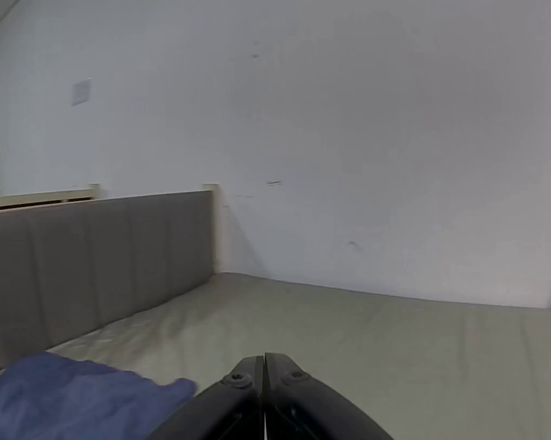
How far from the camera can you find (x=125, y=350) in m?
0.644

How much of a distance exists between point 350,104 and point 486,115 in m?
0.491

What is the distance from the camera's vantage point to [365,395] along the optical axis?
0.525 metres

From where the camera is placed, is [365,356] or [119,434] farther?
[365,356]

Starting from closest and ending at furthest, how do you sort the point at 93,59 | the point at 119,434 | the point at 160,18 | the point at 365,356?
the point at 119,434 < the point at 365,356 < the point at 160,18 < the point at 93,59

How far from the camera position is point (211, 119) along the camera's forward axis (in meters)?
1.318

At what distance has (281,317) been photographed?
0.895 metres

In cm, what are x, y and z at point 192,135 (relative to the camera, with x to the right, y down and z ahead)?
(-39.1, -39.8, 137.2)

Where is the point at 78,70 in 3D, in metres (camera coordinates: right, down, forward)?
(-1.443, -1.115, 1.777)

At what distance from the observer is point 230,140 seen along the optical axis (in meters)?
1.287

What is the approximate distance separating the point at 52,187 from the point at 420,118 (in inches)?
101.76

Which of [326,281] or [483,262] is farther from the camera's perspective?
[326,281]

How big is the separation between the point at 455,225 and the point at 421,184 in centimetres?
18.8

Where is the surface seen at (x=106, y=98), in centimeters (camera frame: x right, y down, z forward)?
(-105.3, -77.2, 163.9)

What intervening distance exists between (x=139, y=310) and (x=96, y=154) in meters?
1.352

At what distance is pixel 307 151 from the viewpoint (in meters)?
1.148

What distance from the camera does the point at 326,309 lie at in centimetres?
95.8

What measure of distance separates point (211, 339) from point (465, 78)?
1157 millimetres

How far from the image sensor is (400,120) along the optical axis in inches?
38.74

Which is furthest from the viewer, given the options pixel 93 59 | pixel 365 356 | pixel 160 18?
pixel 93 59

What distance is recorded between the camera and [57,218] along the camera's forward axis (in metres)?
0.607

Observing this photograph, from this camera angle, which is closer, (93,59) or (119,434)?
(119,434)

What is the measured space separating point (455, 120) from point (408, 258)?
1.692ft
